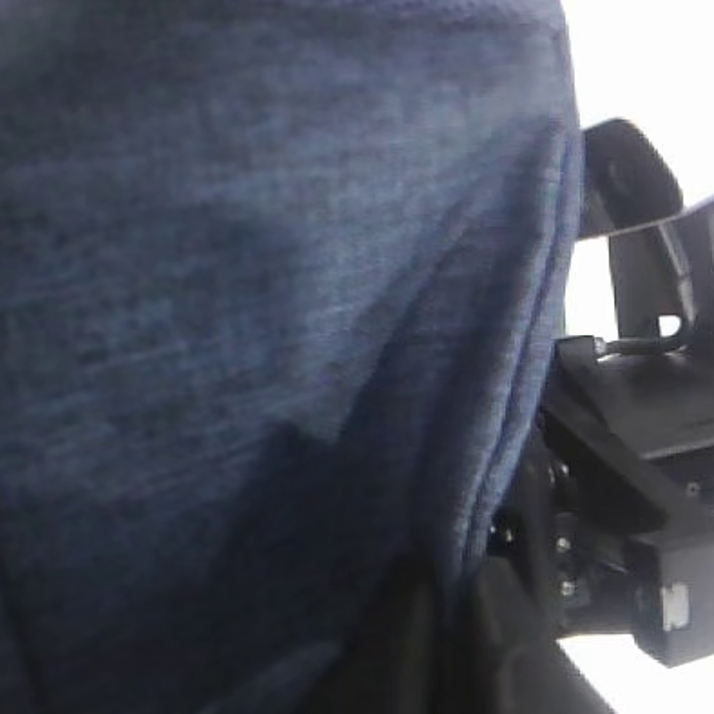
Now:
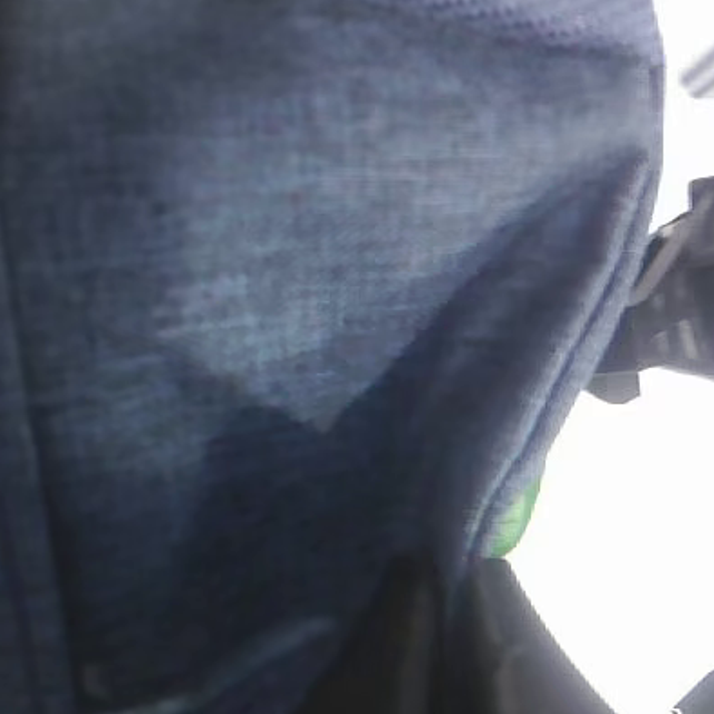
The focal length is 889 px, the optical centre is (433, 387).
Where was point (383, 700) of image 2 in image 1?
on the gripper
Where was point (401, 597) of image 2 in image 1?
on the gripper
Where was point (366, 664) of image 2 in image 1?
on the gripper
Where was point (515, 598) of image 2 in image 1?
on the gripper
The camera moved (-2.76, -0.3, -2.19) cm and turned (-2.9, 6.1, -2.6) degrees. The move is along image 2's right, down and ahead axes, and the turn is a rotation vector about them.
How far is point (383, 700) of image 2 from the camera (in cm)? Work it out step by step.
Same point in image 1: it moves with the camera, so can't triangulate
Depth by eye ≈ 8.2 cm
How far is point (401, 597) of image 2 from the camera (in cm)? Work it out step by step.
Same point in image 1: it moves with the camera, so can't triangulate
Depth by eye ≈ 10.2 cm
